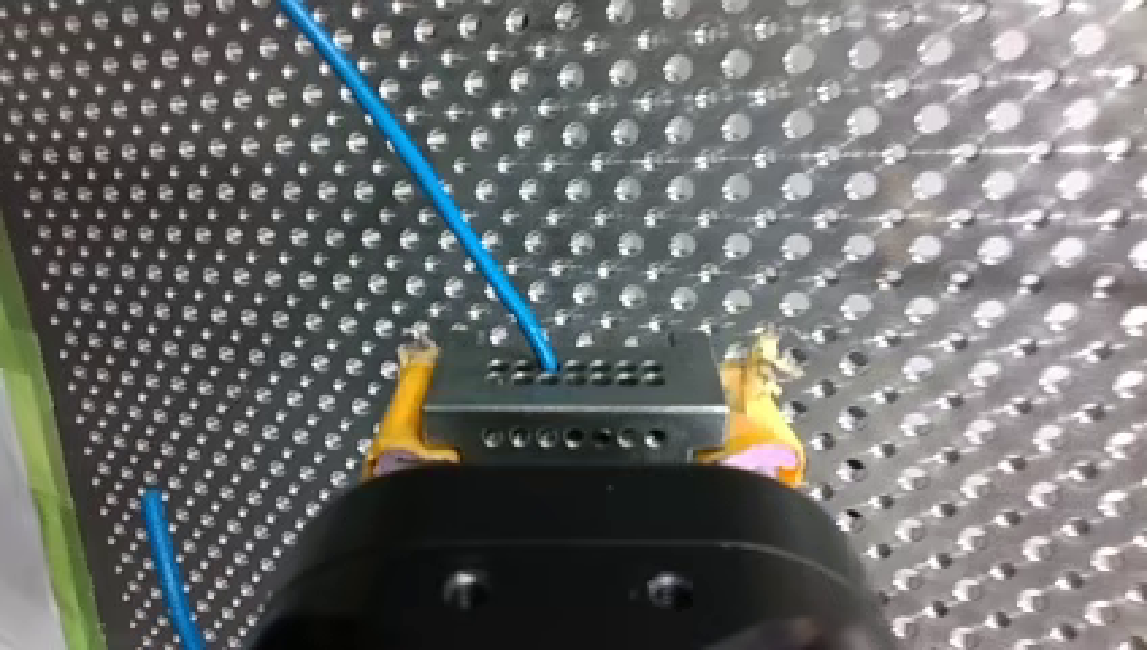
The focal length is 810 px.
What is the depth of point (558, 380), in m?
0.122
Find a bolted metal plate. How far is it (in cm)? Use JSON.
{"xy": [842, 171], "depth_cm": 26.4}
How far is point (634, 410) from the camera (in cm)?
11.4
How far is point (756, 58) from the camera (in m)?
0.266
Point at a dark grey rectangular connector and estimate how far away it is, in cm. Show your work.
Pixel: (631, 407)
Opposite edges: (428, 398), (723, 398)
Size in pixels = 723 − 428 = 295 px
Real size ≈ 4.3 cm
Distance from the camera = focal length × real size ÷ size in pixels = 810 × 4.3 ÷ 295 = 11.8 cm
